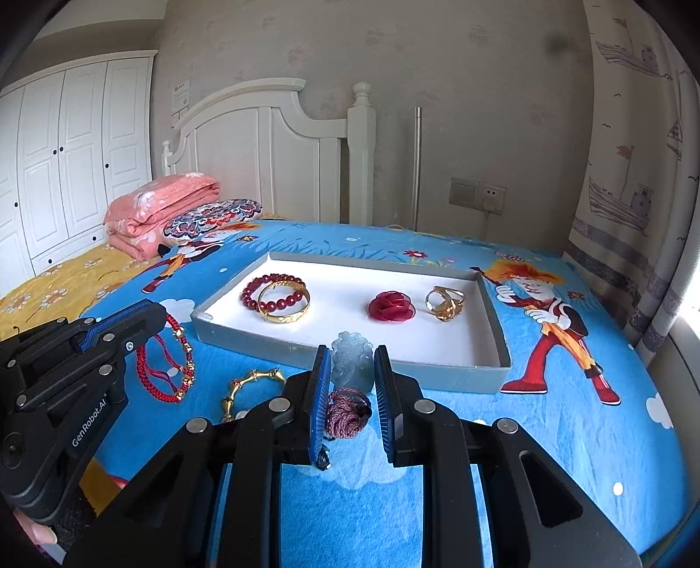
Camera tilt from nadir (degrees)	61°
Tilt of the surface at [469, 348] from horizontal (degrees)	3°
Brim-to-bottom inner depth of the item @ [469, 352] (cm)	2.8 cm
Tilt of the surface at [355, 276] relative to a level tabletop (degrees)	30°
